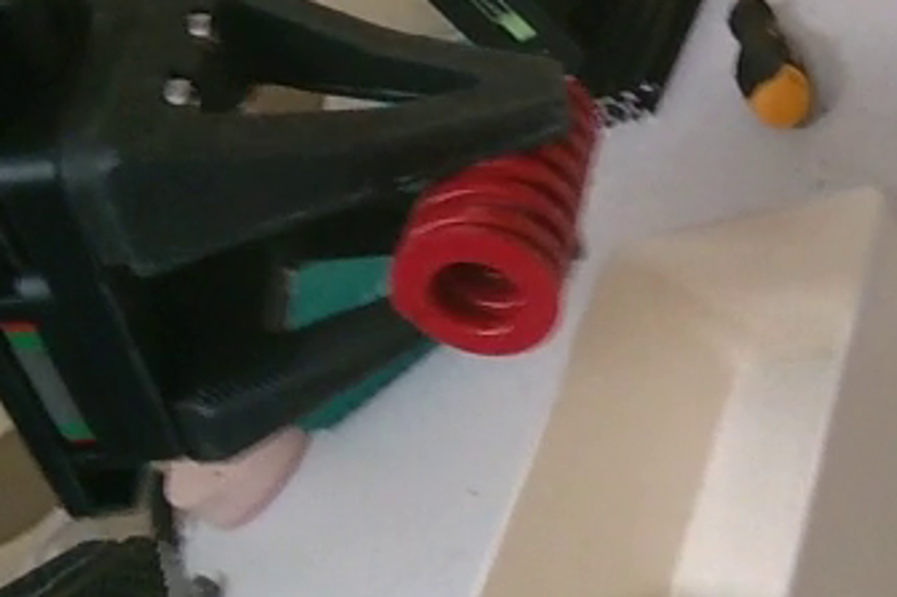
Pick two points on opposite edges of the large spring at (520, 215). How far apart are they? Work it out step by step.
Physical size ≈ 2.6 cm
Edges: (430, 192), (578, 231)
Size in the image = sqrt((578 - 430)^2 + (231 - 192)^2) = 153 px
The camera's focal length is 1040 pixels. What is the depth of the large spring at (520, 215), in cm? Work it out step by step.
Depth = focal length * physical size / size in the image = 1040 * 2.6 / 153 = 17.7 cm
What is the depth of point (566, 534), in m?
0.319
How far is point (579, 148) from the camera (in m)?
0.196
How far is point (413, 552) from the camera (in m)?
0.452
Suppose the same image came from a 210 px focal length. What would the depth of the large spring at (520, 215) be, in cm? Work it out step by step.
Depth = focal length * physical size / size in the image = 210 * 2.6 / 153 = 3.6 cm
